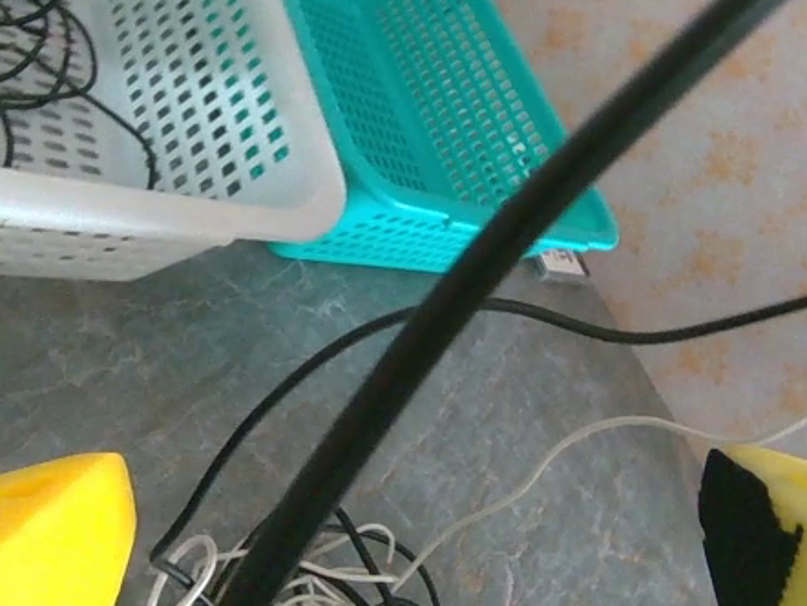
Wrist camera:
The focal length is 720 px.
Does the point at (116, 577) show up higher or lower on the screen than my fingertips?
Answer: lower
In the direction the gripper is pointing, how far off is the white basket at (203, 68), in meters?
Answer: 0.269 meters
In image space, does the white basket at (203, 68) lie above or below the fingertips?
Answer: above
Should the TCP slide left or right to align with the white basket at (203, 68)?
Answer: left
